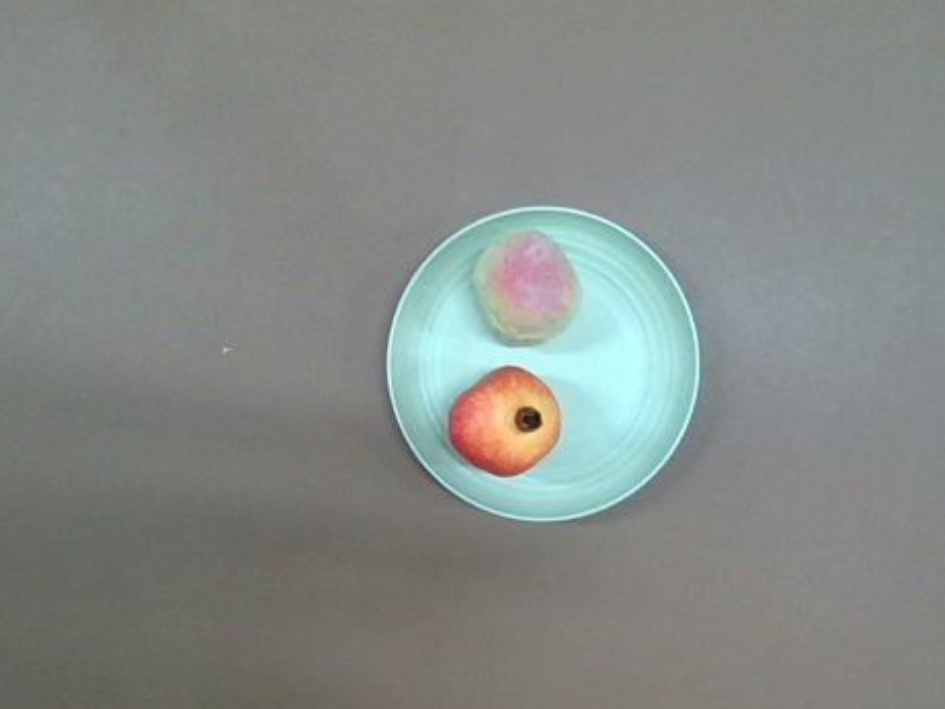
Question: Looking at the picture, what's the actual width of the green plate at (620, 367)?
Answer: 225mm.

